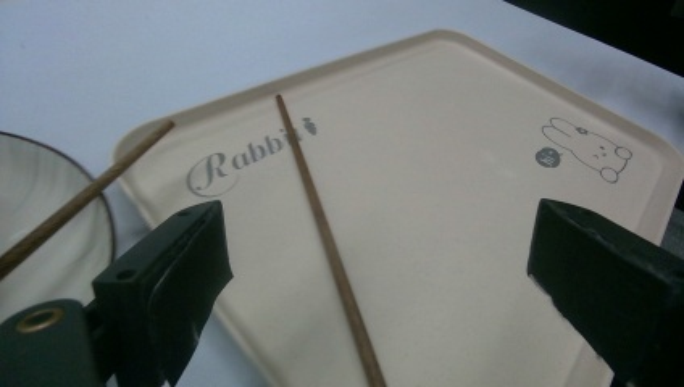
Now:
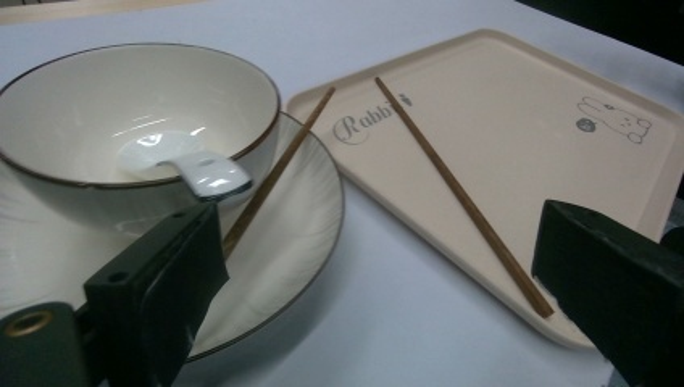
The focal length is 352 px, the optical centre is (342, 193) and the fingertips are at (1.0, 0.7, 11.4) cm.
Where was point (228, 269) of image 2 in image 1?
out of view
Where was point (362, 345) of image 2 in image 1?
out of view
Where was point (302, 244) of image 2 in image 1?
out of view
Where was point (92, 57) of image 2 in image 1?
out of view
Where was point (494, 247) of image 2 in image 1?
[370, 379]
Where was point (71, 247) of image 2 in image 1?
out of view
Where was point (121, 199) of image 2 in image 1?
out of view
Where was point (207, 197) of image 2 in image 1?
out of view
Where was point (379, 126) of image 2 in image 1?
[258, 167]
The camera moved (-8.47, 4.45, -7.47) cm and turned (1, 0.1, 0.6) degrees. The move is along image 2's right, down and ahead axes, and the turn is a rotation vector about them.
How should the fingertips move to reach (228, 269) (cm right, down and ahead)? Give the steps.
Same point in image 1: out of view, so can't triangulate
Depth by eye ~ 18.0 cm
Right of the camera = (x - centre x) * depth / focal length = (228 - 342) * 18.0 / 352 = -5.8 cm
Down from the camera = (y - centre y) * depth / focal length = (269 - 193) * 18.0 / 352 = 3.9 cm
Offset = (right, down, depth) - fingertips = (-5.8, 3.9, 18.0) - (1.0, 0.7, 11.4) = (-6.8, 3.2, 6.6) cm
Between the fingers? no
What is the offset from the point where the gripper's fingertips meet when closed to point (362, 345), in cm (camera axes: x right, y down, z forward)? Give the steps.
Same point in image 1: out of view, so can't triangulate
Depth by eye ~ 17.0 cm
Right of the camera = (x - centre x) * depth / focal length = (362 - 342) * 17.0 / 352 = 1.0 cm
Down from the camera = (y - centre y) * depth / focal length = (345 - 193) * 17.0 / 352 = 7.3 cm
Offset = (right, down, depth) - fingertips = (1.0, 7.3, 17.0) - (1.0, 0.7, 11.4) = (0.0, 6.6, 5.6) cm
Between the fingers? no
